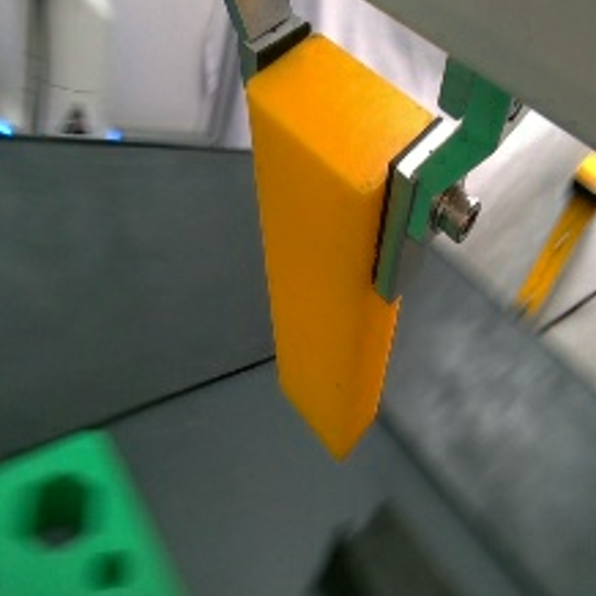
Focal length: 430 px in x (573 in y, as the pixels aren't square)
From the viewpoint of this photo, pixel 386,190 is 11 centimetres away.
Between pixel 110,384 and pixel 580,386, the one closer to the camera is pixel 110,384.
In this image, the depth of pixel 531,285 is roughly 62 centimetres.
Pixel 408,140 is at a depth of 11 centimetres.
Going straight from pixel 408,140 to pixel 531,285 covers 60 centimetres.
